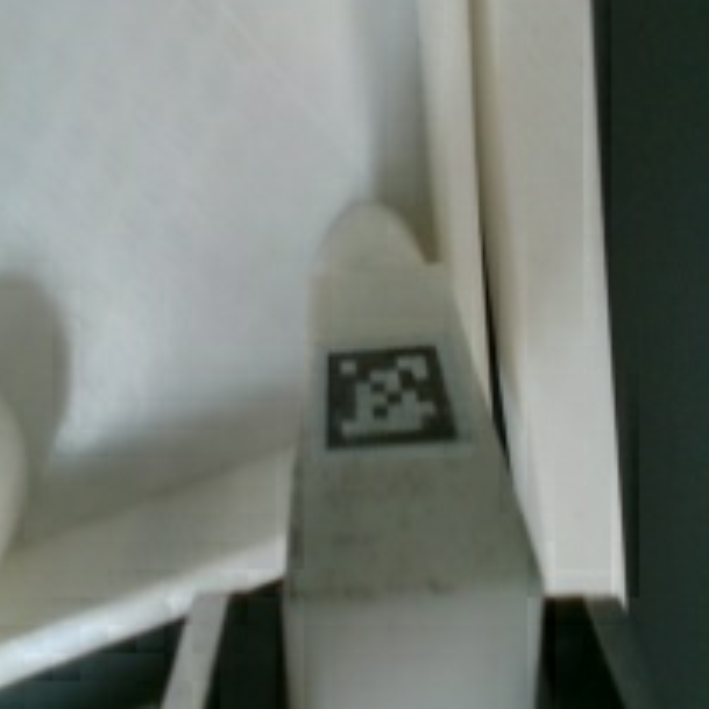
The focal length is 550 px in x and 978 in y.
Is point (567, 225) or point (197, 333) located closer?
point (567, 225)

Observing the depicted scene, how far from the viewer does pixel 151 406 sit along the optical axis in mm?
155

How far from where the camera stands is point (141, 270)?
146 mm

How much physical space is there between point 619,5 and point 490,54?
0.159 ft

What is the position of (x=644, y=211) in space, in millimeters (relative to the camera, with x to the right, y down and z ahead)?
(81, -22, 152)

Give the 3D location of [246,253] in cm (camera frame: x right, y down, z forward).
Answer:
(-2.9, -1.5, 14.6)

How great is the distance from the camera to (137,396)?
154 mm

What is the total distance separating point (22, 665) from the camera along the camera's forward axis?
0.156 meters

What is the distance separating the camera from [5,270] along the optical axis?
0.144m

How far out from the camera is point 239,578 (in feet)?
0.550

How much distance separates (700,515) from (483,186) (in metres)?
0.105

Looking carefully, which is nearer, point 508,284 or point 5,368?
point 508,284

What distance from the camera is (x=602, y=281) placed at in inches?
4.90

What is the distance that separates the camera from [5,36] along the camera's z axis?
0.131m

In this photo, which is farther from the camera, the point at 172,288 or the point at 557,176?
the point at 172,288

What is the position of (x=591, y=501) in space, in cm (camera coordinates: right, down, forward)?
(6.0, 2.1, 13.9)

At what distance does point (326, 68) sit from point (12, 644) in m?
0.123

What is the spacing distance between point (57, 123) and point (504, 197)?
0.352 feet

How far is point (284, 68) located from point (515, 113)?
5.6 centimetres

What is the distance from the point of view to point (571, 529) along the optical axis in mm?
140

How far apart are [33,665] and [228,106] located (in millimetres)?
104
